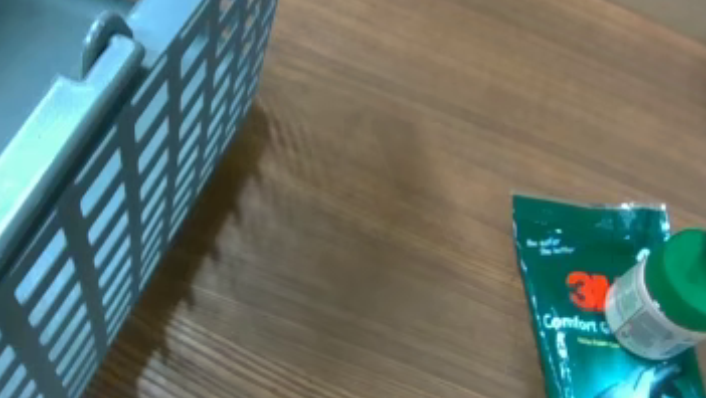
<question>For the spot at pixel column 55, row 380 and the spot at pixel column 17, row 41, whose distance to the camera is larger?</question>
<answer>spot at pixel column 17, row 41</answer>
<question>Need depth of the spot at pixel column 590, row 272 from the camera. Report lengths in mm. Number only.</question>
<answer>488</answer>
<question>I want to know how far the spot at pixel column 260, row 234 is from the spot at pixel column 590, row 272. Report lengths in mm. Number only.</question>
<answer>249</answer>
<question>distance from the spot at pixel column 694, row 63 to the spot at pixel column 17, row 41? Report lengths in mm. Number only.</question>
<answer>629</answer>
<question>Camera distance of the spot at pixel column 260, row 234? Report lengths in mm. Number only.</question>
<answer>474</answer>
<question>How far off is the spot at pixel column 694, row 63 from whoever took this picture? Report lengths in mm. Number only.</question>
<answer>667</answer>
